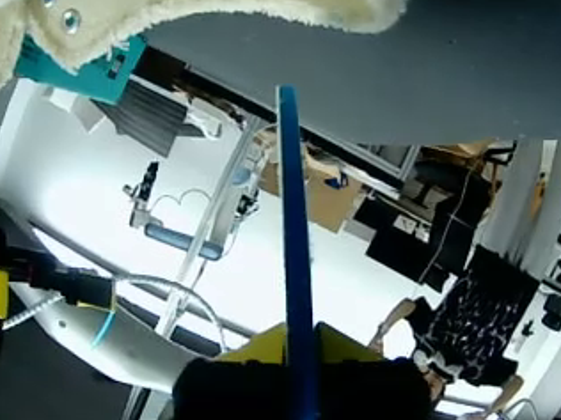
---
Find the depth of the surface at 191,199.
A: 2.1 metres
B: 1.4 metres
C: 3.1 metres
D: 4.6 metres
C

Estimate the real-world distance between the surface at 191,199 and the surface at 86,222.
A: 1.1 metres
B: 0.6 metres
A

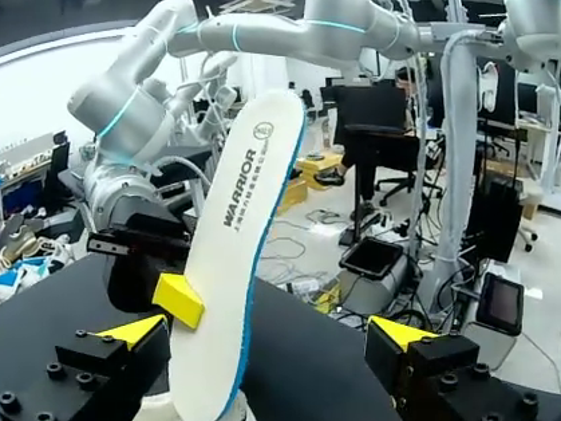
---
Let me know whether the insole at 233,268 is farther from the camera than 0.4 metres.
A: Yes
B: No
B

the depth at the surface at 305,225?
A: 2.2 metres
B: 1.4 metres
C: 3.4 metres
A

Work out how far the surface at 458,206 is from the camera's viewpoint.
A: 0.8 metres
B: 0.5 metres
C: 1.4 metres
A

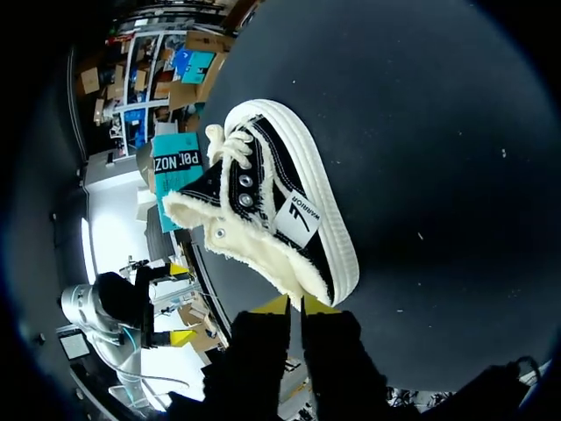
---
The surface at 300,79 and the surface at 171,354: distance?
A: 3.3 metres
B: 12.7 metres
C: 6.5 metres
A

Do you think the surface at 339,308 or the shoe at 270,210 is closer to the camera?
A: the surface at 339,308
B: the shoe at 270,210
B

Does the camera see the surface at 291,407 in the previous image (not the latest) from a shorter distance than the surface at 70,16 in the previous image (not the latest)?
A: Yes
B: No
A

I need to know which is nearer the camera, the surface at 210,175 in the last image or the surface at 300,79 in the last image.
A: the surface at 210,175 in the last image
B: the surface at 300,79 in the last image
A

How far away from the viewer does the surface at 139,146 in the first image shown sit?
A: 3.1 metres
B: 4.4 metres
A

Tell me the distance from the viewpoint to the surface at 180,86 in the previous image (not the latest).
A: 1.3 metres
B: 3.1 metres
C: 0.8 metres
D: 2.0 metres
A

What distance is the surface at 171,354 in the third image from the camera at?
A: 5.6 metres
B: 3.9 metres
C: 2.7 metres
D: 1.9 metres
D

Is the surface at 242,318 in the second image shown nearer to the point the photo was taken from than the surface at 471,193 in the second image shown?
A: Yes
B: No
A

